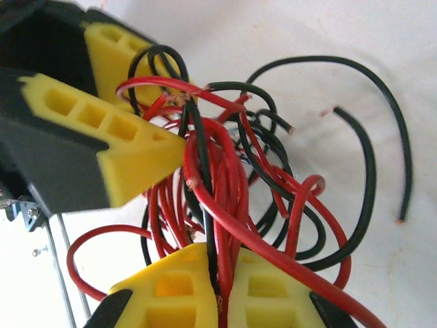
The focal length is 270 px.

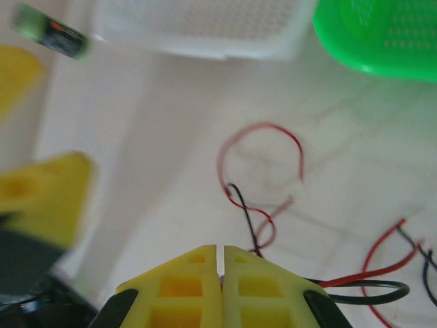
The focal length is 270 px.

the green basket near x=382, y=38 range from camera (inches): 10.0
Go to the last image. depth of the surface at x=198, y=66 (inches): 14.4
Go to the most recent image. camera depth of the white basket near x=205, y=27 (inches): 14.2
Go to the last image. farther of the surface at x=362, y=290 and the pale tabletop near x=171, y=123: pale tabletop near x=171, y=123
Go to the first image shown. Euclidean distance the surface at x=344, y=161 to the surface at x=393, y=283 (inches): 2.5
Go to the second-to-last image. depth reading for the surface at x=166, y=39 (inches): 9.8
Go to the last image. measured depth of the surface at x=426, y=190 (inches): 9.1
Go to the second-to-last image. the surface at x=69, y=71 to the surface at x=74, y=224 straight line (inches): 8.6
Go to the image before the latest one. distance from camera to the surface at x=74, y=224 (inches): 11.7
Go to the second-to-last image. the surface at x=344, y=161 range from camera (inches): 5.7
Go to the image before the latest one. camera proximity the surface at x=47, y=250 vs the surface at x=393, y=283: surface at x=393, y=283
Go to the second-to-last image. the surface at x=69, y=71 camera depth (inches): 5.2
